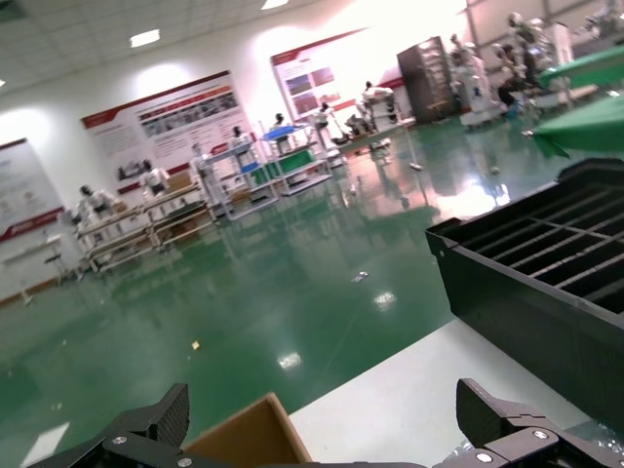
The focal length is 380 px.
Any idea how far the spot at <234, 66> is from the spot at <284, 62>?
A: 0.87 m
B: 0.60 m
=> A
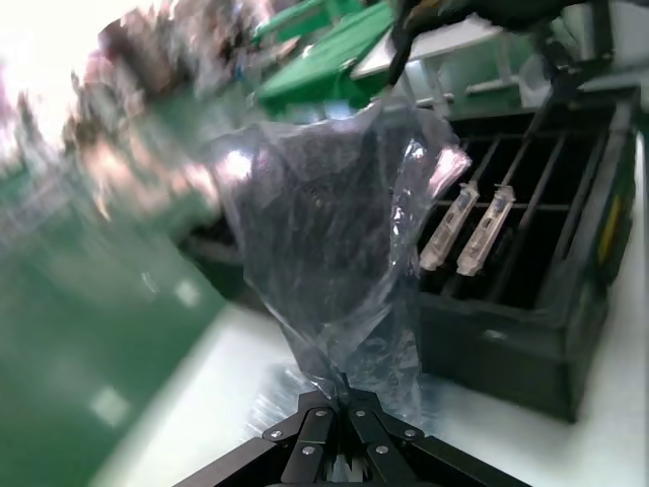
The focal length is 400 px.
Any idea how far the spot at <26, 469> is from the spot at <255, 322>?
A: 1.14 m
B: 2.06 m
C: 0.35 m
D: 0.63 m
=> B
